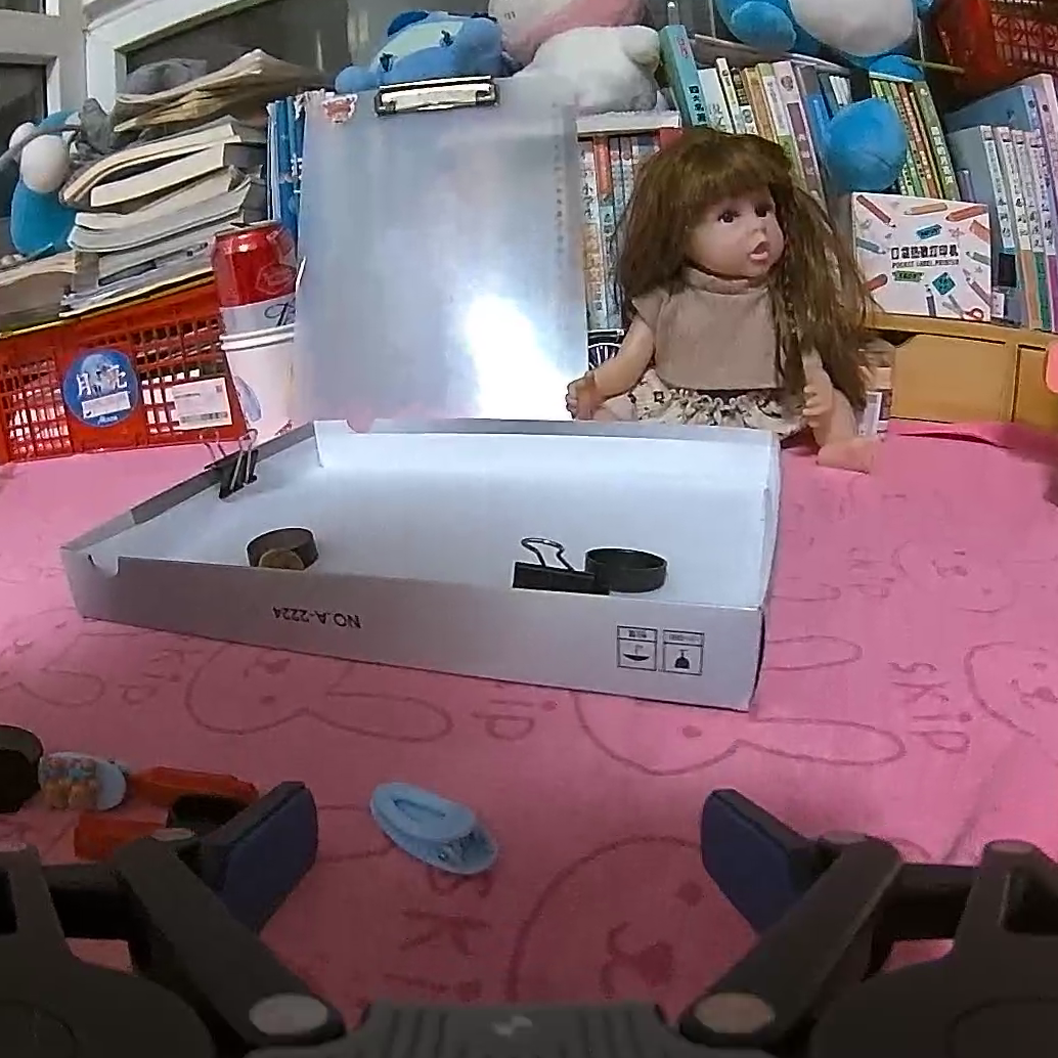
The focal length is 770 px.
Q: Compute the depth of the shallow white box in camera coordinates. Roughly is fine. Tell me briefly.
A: 26cm.
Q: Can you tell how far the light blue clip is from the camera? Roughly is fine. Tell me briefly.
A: 18cm from the camera.
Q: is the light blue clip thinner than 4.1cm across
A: yes
